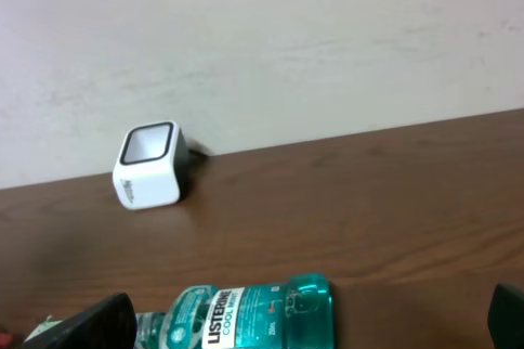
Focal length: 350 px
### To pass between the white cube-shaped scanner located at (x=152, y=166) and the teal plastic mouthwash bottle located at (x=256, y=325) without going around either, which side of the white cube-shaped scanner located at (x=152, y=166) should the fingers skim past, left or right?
right

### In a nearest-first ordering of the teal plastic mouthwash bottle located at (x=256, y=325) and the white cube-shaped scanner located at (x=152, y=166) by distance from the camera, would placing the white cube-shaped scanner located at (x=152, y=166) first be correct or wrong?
wrong

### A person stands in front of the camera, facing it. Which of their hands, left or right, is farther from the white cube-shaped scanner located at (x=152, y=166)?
left

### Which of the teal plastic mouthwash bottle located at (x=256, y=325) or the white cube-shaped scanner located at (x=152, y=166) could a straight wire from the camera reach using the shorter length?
the teal plastic mouthwash bottle

